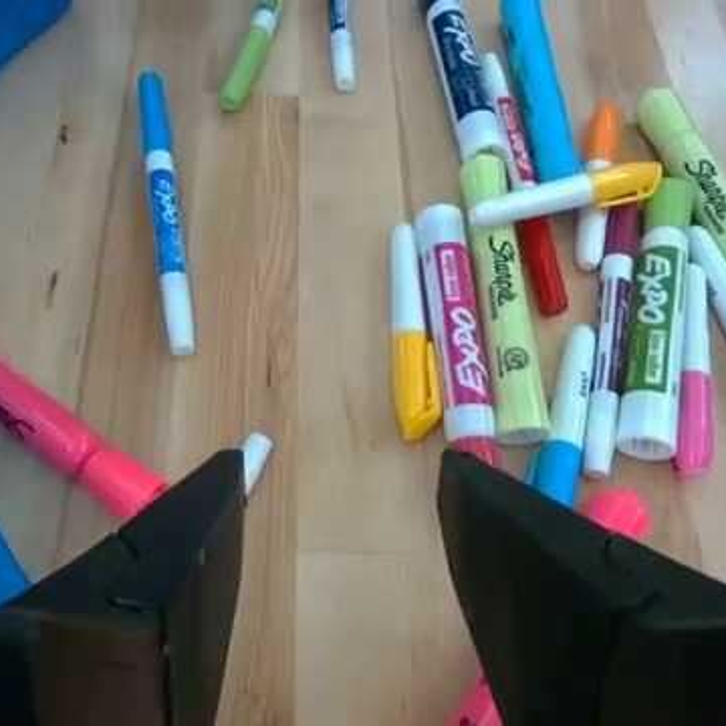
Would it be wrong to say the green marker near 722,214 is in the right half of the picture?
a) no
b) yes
a
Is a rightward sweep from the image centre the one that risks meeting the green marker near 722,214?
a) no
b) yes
b
